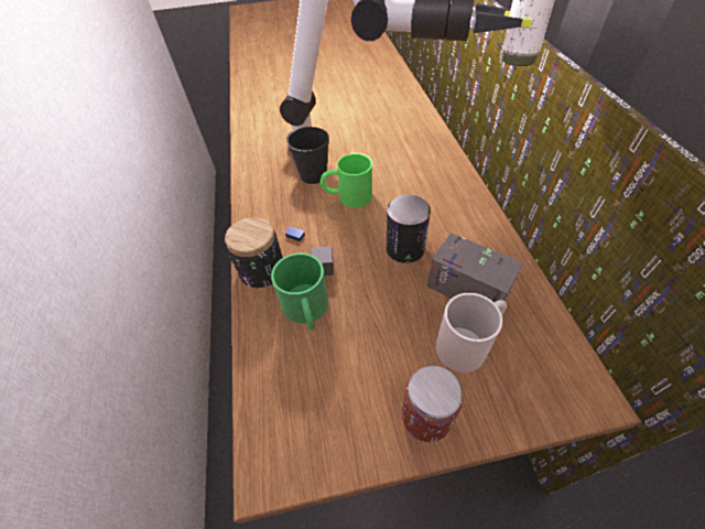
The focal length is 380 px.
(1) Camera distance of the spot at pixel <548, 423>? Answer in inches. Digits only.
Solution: 20.9
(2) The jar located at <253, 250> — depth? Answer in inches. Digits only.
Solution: 24.4
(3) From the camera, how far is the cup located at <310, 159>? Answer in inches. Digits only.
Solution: 31.8
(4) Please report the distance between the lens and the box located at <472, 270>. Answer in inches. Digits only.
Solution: 23.7
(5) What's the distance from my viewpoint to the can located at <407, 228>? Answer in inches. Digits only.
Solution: 25.2
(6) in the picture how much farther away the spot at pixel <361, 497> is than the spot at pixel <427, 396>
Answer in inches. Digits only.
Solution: 28.2
